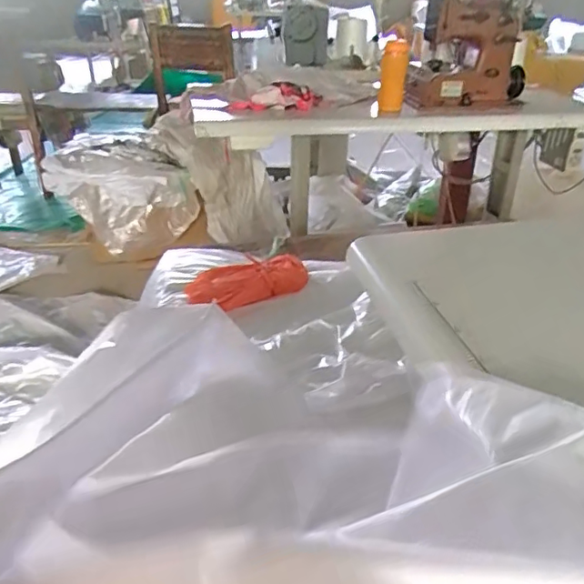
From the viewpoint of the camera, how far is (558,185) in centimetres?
201.2

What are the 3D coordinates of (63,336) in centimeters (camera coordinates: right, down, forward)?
(-67.6, 13.0, 162.9)

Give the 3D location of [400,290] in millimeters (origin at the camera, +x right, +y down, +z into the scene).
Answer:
(183, -2, 924)

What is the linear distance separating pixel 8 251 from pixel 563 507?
2.221 m

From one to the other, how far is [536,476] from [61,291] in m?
1.903

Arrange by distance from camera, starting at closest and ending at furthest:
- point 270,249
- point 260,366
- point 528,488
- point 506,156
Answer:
point 528,488 < point 260,366 < point 270,249 < point 506,156

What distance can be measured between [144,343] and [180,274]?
30.5 centimetres

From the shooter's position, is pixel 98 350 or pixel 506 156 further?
pixel 506 156

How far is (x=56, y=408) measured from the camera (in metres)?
0.902

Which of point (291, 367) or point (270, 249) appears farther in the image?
point (270, 249)

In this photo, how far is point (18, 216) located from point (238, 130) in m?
1.609

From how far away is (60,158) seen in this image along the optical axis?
191.0 centimetres

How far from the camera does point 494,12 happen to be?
1.403 m

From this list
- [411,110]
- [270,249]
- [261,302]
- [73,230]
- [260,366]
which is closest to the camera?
[260,366]

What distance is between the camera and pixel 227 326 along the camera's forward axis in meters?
0.914

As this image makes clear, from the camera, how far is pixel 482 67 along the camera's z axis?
1459 millimetres

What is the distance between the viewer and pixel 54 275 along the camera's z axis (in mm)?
2029

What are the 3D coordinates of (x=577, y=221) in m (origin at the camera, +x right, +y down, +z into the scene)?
(0.417, -0.103, 0.797)

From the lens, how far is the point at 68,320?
5.958ft

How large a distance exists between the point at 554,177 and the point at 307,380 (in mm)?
1561

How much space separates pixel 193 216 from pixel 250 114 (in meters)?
0.677

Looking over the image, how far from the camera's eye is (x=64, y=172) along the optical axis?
75.55 inches

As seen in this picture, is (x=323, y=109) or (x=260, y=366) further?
(x=323, y=109)
